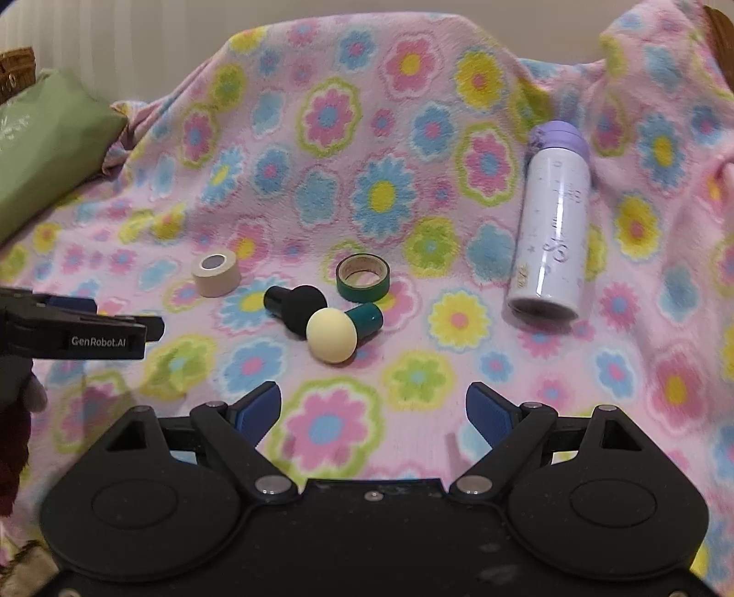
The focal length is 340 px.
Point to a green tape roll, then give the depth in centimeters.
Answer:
[362,278], 31.8 centimeters

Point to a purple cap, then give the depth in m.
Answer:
(559, 137), 0.260 m

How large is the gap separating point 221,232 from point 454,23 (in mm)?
328

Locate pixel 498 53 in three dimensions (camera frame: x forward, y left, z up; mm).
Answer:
(251, -119, 241)

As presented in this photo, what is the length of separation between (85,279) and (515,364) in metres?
0.457

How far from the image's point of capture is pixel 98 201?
35.2 cm

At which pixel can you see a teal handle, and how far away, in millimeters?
(368, 320), 248 millimeters

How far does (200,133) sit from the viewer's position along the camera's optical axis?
1.102 ft

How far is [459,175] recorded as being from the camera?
0.291 meters

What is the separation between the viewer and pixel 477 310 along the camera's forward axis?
0.283 meters

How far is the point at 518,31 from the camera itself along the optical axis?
0.845ft

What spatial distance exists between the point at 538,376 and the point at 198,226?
0.366 metres

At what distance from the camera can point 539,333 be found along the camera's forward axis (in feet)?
0.843

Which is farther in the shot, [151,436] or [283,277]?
[283,277]

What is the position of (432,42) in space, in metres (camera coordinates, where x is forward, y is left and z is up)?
(0.255, -0.055, 0.251)

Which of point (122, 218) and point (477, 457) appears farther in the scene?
point (122, 218)

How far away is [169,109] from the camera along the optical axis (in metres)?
0.328

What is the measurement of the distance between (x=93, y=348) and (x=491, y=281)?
302mm

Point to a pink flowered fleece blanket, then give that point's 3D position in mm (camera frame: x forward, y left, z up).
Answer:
(367, 138), at (301, 8, 158)

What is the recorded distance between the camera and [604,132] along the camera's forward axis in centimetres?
25.3

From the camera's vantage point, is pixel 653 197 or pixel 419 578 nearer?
pixel 419 578

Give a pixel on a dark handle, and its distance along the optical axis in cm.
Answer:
(300, 311), 24.9 cm
